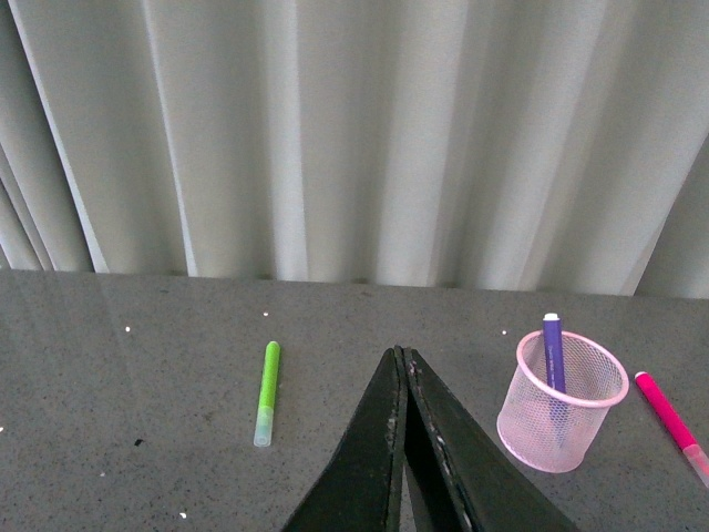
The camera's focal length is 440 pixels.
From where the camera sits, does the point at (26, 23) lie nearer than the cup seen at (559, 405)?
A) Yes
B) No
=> B) No
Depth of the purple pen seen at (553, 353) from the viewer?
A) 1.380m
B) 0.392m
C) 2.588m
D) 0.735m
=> B) 0.392m
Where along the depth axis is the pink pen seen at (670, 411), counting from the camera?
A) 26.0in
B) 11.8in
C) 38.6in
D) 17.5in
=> D) 17.5in
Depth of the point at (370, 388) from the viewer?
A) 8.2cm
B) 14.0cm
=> A) 8.2cm
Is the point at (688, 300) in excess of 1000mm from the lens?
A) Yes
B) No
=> B) No
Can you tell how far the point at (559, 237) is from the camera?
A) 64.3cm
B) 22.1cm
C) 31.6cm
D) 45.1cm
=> A) 64.3cm
